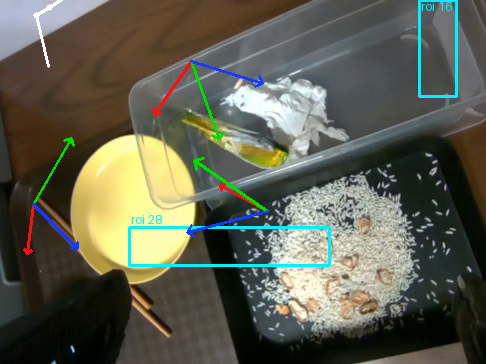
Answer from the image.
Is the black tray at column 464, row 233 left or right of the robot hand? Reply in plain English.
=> Right!
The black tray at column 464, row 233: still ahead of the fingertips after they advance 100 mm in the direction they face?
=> Yep
